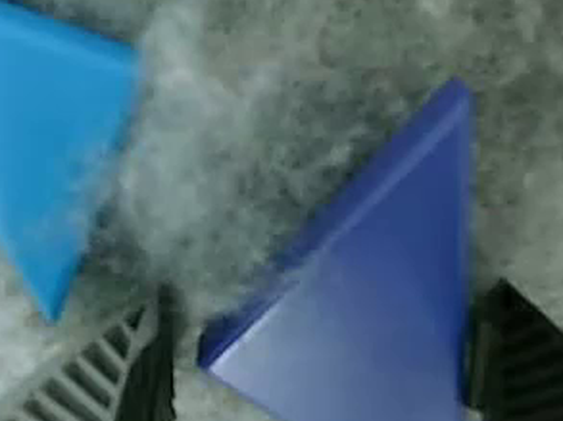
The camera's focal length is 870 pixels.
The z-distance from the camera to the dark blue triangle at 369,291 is 10.5cm.
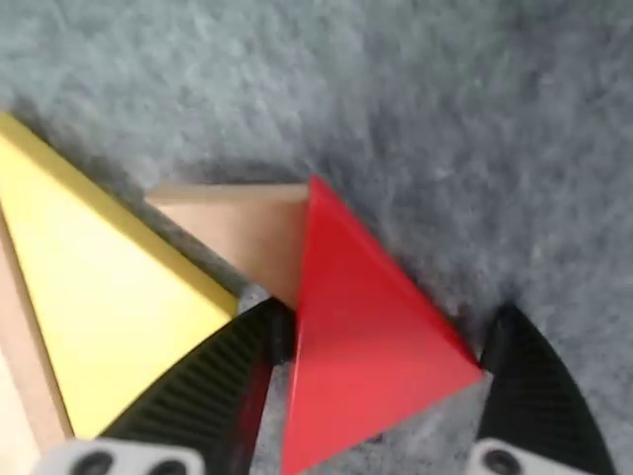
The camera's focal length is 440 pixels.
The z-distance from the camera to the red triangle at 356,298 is 10.4cm.
